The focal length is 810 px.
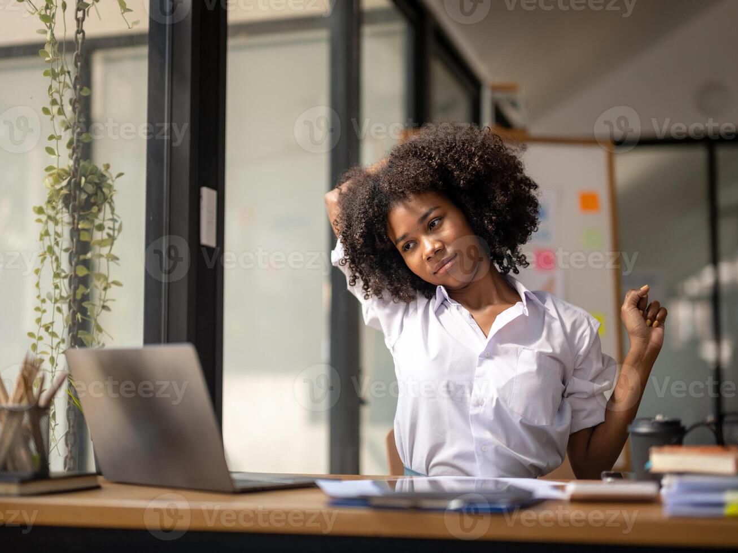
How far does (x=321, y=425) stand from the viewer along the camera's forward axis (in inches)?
122

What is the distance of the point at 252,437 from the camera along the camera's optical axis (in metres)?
2.59

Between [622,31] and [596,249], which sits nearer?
[596,249]

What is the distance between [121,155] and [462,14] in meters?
3.04

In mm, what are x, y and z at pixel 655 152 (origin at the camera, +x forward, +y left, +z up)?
(5535, -1954, 849)

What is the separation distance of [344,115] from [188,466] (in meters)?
2.20

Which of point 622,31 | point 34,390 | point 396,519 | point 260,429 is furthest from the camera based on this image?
point 622,31

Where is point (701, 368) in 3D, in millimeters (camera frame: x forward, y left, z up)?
(5387, -2203, -612)

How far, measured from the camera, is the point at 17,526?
105cm

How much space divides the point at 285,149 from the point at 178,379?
6.14 ft

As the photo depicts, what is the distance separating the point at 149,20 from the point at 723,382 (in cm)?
468

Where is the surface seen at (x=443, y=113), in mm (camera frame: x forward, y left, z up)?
(4624, -426, 935)

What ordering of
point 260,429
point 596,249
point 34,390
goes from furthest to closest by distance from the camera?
point 596,249
point 260,429
point 34,390

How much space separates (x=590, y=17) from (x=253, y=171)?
304cm

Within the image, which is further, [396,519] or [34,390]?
[34,390]

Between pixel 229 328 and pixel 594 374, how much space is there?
1085 mm

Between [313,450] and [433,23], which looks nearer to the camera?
[313,450]

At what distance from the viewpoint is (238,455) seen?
2.46 metres

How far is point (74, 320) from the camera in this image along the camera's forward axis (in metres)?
1.59

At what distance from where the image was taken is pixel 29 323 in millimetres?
1492

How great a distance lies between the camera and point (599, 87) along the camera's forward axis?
5.96m

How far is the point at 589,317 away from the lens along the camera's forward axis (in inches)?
69.2

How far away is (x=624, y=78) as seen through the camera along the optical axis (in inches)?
233
